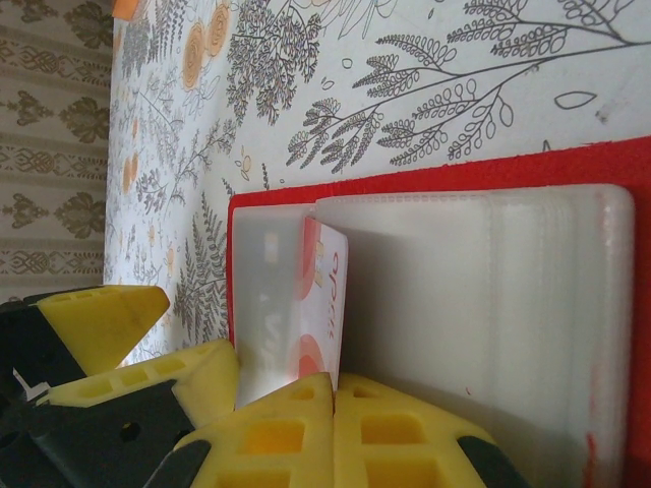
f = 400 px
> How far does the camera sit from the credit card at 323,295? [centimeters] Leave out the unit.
10.4
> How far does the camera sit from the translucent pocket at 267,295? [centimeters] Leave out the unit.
14.4
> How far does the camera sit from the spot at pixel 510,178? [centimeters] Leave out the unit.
7.3
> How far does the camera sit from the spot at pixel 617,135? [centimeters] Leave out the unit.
6.4
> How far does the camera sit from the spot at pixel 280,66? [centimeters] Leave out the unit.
15.5
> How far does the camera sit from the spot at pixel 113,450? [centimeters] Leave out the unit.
11.4
